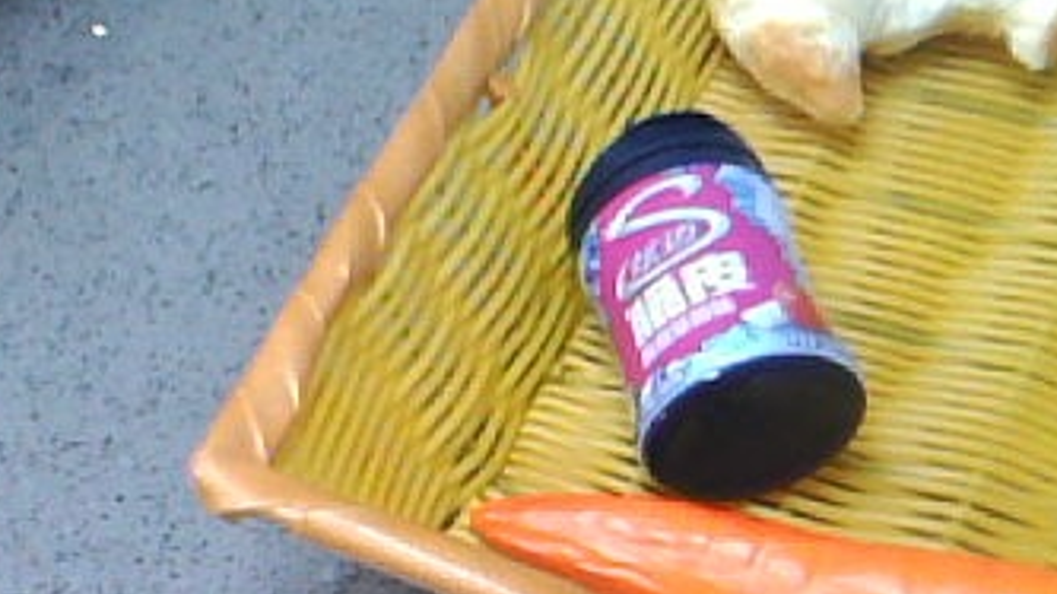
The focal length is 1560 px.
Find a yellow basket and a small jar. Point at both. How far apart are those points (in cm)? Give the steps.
Yellow basket: pixel (1030, 246), depth ~ 40.1 cm
Small jar: pixel (747, 395), depth ~ 32.1 cm
Difference across the image ~ 10.4 cm
Depth difference = 40.1 - 32.1 = 8.0 cm
Straight-line distance = sqrt(difference across the image**2 + depth difference**2) = sqrt(10.4**2 + 8.0**2) = 13.1 cm
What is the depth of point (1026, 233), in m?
0.405
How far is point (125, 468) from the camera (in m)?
0.371
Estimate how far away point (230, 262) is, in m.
0.414
